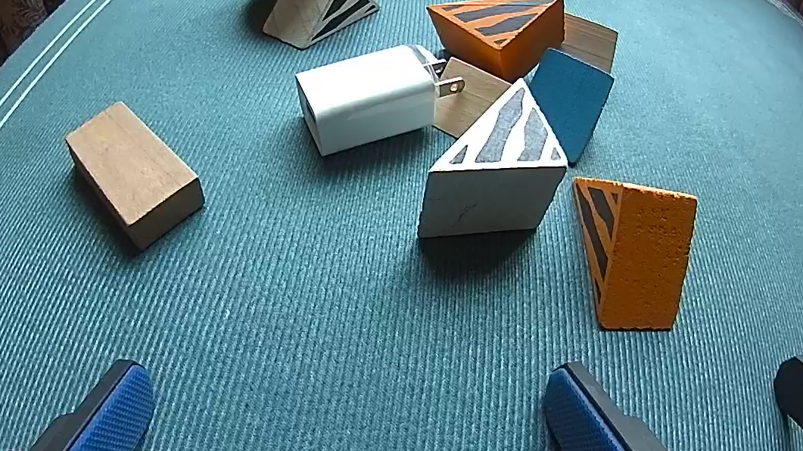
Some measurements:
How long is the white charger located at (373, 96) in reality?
approximately 4.7 centimetres
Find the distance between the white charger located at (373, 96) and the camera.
approximately 14.7 centimetres
